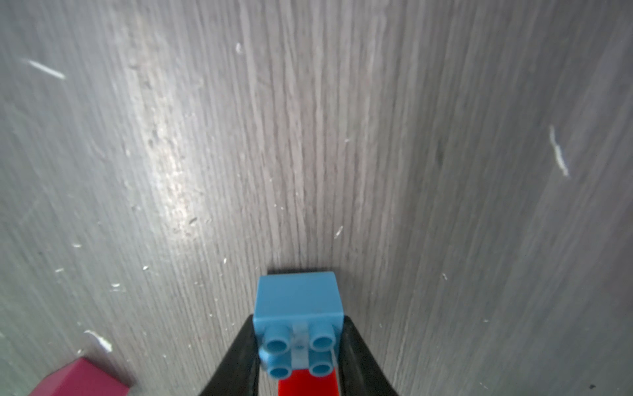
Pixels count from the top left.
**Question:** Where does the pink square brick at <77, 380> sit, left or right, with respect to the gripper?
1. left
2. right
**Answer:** 1

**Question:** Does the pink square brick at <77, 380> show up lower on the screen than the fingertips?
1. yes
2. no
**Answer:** 1

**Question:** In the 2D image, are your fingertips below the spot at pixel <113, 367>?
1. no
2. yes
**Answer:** 1

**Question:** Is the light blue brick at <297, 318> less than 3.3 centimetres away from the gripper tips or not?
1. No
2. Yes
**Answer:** 2

